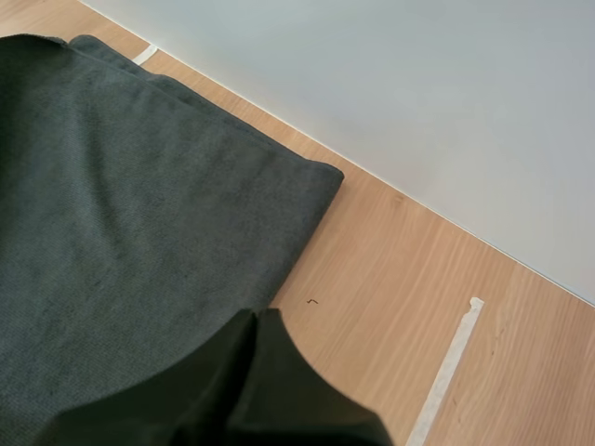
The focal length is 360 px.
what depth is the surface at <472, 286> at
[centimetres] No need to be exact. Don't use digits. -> Thirty-four centimetres.
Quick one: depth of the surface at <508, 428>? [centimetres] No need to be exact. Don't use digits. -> Twenty-nine centimetres.
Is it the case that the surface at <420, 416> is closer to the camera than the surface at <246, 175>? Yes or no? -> Yes.
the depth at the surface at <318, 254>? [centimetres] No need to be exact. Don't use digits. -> Thirty-four centimetres.
